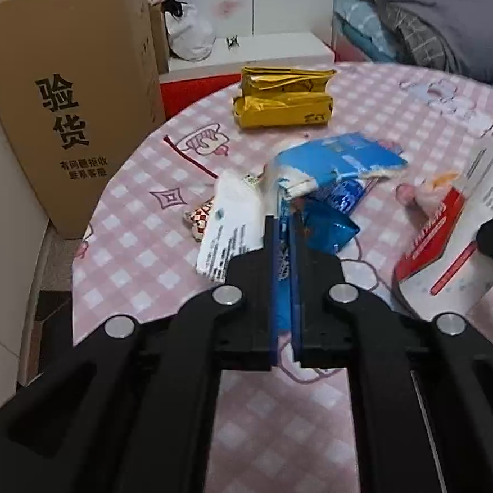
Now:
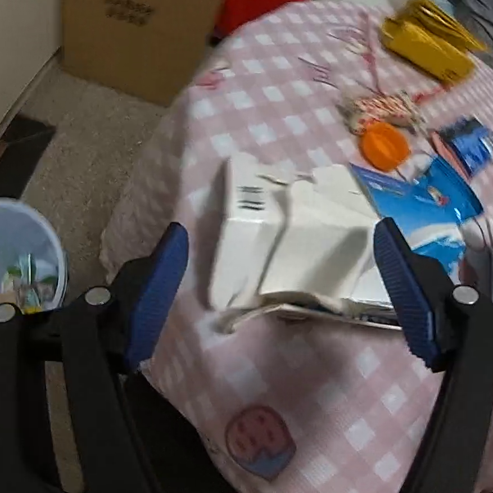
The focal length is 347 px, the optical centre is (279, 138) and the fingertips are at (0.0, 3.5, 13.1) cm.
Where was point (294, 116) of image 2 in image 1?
[146, 251]
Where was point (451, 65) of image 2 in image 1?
[304, 111]
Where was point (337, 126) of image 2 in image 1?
[185, 241]
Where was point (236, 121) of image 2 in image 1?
[101, 276]
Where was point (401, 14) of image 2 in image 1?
[239, 90]
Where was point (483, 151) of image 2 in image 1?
[352, 188]
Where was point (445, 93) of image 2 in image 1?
[321, 132]
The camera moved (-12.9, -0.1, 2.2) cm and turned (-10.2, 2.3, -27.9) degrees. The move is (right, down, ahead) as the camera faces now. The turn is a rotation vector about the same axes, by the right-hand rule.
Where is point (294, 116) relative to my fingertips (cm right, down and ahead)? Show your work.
In image 1: (146, 251)
Lens distortion: too large to triangulate
Depth by eye ≈ 20.1 cm
Right of the camera = (x - centre x) · depth / focal length = (294 - 279) · 20.1 / 347 = 0.9 cm
Down from the camera = (y - centre y) · depth / focal length = (116 - 138) · 20.1 / 347 = -1.3 cm
From the fingertips = (right, down, depth) - fingertips = (0.9, -1.3, 20.1) - (0.0, 3.5, 13.1) = (0.9, -4.8, 7.0) cm
Between the fingers? no
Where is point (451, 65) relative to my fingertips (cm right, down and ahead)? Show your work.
In image 1: (304, 111)
Lens distortion: too large to triangulate
Depth by eye ≈ 29.7 cm
Right of the camera ≈ 16.4 cm
Down from the camera ≈ -6.9 cm
From the fingertips = (right, down, depth) - fingertips = (16.4, -6.9, 29.7) - (0.0, 3.5, 13.1) = (16.4, -10.4, 16.6) cm
Between the fingers? no
